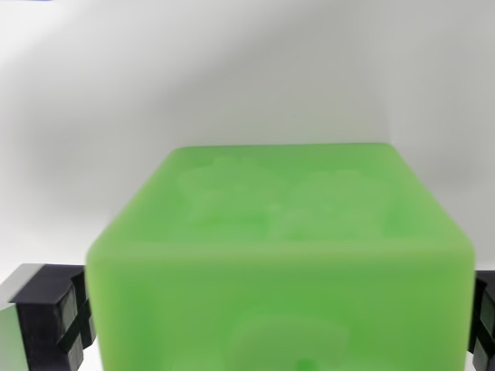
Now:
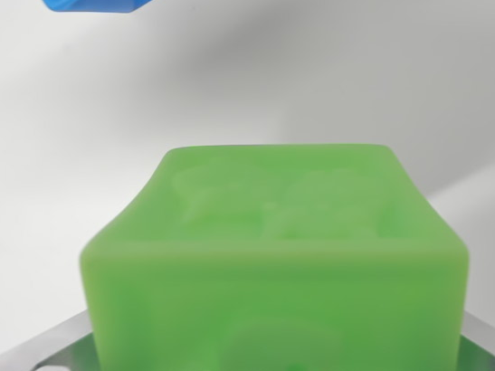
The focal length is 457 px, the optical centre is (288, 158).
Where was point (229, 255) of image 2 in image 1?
moved
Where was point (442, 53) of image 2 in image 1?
out of view
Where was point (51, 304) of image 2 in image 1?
out of view
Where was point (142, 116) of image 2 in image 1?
[77, 150]
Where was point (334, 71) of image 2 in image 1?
[351, 87]
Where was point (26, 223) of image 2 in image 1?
out of view
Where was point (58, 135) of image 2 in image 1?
out of view
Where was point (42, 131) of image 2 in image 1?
out of view
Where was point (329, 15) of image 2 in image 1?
[346, 6]
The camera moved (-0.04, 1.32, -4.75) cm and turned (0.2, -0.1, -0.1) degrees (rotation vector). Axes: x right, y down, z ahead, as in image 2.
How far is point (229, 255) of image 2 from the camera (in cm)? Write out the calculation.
In image 1: it moved, so can't triangulate
Depth by eye ≈ 6.6 cm
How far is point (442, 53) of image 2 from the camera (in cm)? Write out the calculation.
In image 1: out of view, so can't triangulate
Depth by eye ≈ 15.2 cm
